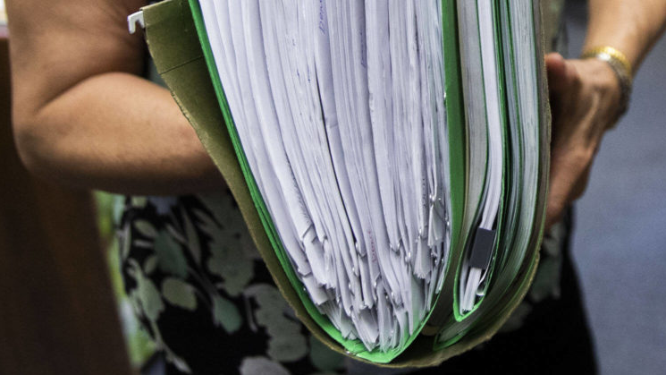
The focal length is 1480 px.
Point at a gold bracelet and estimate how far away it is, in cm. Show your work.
Position in the image: (619, 71)
Edge pixels: (602, 46), (629, 105)
Size in pixels = √((629 - 602)² + (105 - 46)²) = 65 px
Actual size ≈ 4.0 cm
Depth = focal length × actual size / size in pixels = 1480 × 4.0 / 65 = 91.1 cm
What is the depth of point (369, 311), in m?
0.727
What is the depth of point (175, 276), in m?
0.965
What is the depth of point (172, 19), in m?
0.698
